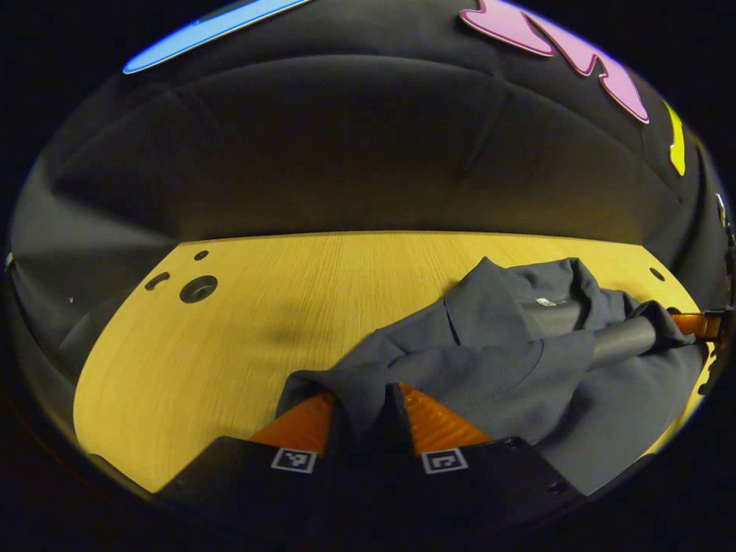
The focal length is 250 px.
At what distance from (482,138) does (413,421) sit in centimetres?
29.3

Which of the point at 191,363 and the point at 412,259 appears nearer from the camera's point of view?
the point at 191,363

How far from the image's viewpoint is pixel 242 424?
0.12m

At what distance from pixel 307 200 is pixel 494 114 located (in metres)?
0.25

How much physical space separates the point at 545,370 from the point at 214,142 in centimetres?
40.8

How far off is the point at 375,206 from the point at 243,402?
0.921ft

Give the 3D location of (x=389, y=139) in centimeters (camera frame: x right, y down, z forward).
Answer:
(2.2, -16.2, 22.0)

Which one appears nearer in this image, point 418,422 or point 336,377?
point 418,422

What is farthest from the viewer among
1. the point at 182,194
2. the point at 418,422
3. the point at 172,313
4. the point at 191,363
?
the point at 182,194

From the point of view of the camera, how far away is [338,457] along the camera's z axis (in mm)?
64

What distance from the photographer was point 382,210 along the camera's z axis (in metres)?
0.31

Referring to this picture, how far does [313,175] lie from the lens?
25.7 cm

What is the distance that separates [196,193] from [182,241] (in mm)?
135

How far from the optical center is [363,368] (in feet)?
0.51

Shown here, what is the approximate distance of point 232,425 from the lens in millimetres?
123

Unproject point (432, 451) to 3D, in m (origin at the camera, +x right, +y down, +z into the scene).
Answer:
(0.023, 0.071, 0.064)

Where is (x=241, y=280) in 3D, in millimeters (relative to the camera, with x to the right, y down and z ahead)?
(-148, 5, 262)

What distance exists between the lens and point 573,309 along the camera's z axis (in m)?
0.20

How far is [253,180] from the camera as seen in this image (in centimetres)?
25.4

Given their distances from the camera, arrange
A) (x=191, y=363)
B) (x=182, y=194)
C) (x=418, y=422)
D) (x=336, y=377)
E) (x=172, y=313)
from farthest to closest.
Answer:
(x=182, y=194)
(x=172, y=313)
(x=191, y=363)
(x=336, y=377)
(x=418, y=422)

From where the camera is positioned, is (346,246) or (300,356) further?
(346,246)

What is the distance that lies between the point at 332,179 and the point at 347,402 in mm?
255

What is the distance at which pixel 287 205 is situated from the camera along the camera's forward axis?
0.966 feet
